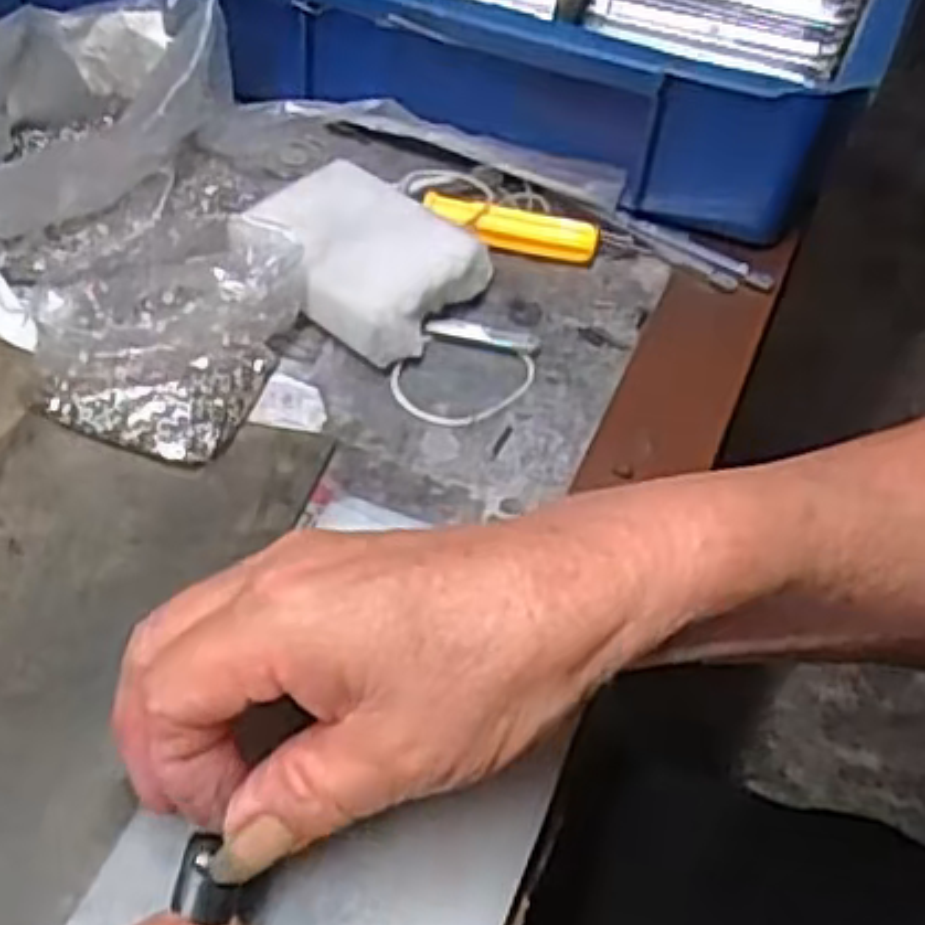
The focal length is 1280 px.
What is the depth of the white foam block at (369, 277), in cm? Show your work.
Endpoints: (262, 200), (420, 355)
Physical size ≈ 8.3 cm
Size in pixels = √((420 − 262)² + (355 − 200)²) = 221 px
Distance = focal length × physical size / size in pixels = 1280 × 8.3 / 221 = 48.1 cm
